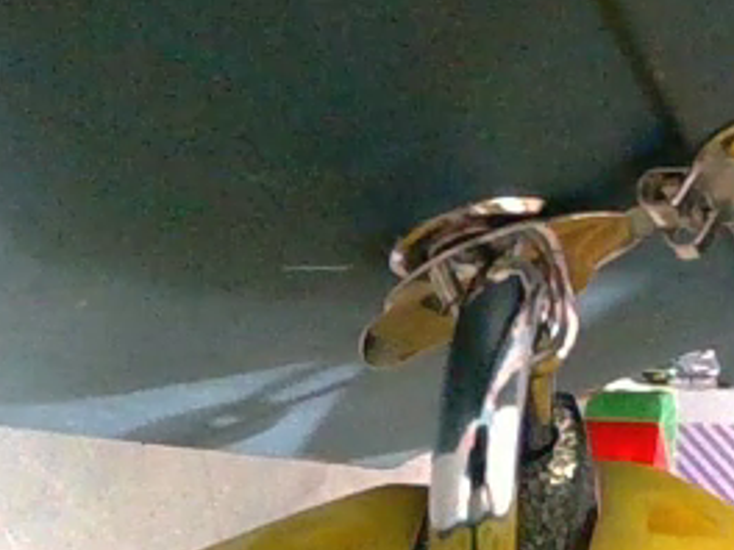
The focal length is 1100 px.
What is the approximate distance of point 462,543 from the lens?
0.070 meters

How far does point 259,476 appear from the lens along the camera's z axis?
21.9cm

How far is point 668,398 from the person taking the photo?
46.9 centimetres

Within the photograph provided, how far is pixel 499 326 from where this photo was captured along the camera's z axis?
74 mm

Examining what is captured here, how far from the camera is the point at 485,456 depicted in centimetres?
7.1

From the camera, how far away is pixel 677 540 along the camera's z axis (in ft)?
0.260

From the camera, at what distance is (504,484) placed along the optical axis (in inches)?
2.78

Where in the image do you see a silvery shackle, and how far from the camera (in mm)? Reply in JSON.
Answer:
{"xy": [487, 418], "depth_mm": 72}
